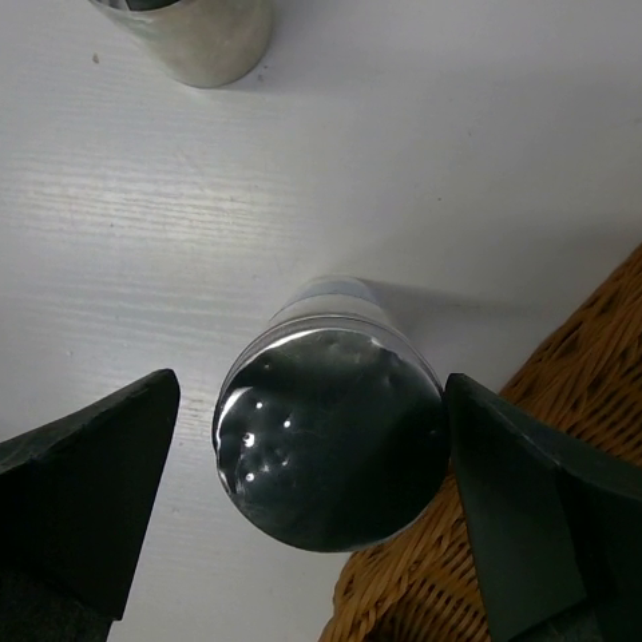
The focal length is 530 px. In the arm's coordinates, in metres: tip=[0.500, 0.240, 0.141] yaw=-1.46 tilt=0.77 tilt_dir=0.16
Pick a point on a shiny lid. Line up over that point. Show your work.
Shiny lid: at (331, 439)
Going straight down, the gripper lands at: (308, 383)
Error right in the image ≈ 0.008 m
Error up in the image ≈ -0.007 m
Image right, in the arm's axes = (cos(yaw), sin(yaw)) = (cos(-1.46), sin(-1.46)) = (0.111, -0.994)
Image up, in the arm's axes = (-sin(yaw), cos(yaw)) = (0.994, 0.111)
Move = error right × image right + error up × image up = 0.008 × (0.111, -0.994) + (-0.007) × (0.994, 0.111) = (-0.006, -0.009) m
Goal = tip + move = (0.500, 0.240) + (-0.006, -0.009) = (0.494, 0.231) m
Distance to move = √((-0.006)² + (-0.009)²) = 0.011 m
Lined up before the move (within 0.02 m)? 0.011 < 0.02, so yes
